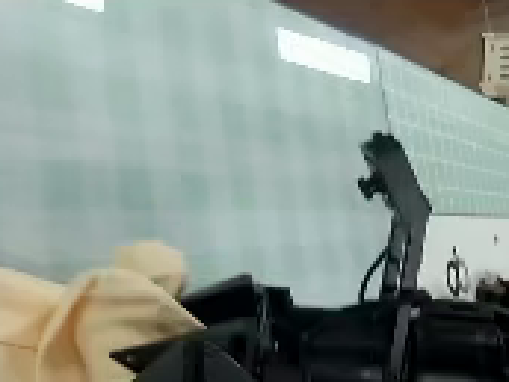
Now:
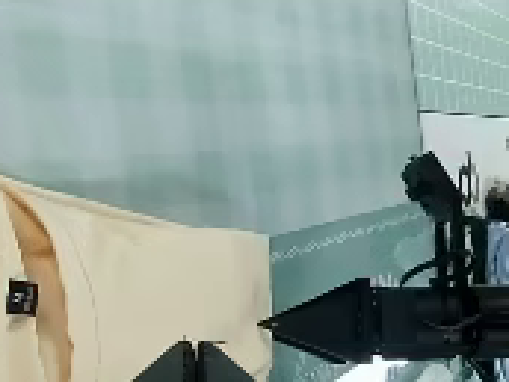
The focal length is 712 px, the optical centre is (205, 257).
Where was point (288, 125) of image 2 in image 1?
[279, 225]
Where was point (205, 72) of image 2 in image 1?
[205, 182]
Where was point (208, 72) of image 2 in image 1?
[207, 182]
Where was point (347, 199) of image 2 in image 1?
[335, 289]
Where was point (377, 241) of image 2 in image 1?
hidden
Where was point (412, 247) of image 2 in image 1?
hidden
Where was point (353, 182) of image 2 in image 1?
[341, 274]
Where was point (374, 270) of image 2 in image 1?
hidden
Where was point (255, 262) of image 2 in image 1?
hidden
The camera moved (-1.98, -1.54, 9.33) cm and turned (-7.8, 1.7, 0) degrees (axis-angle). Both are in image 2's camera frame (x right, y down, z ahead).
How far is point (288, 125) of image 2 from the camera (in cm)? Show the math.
Match in image 1: (279, 225)
Lens distortion: small
Without the rotation = (279, 225) rotated by (7.8, -1.7, 0) degrees = (259, 127)
Disparity in x = 259 - 288 = -29 px
Pixels from centre = 259 - 205 = 54 px
Depth = (focal length * move right - pixels from centre * move ahead) / disparity = (712 * (-1.98) - 54 * 9.33) / (-29) = (-1409.76 - 503.82) / (-29) = -1913.58 / (-29) = 66.0 cm
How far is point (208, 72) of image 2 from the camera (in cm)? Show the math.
Match in image 1: (207, 182)
Lens distortion: small
Without the rotation = (207, 182) rotated by (7.8, -1.7, 0) degrees = (186, 82)
Disparity in x = 186 - 208 = -22 px
Pixels from centre = 186 - 205 = -19 px
Depth = (focal length * move right - pixels from centre * move ahead) / disparity = (712 * (-1.98) - (-19) * 9.33) / (-22) = (-1409.76 - (-177.27)) / (-22) = -1232.49 / (-22) = 56.0 cm
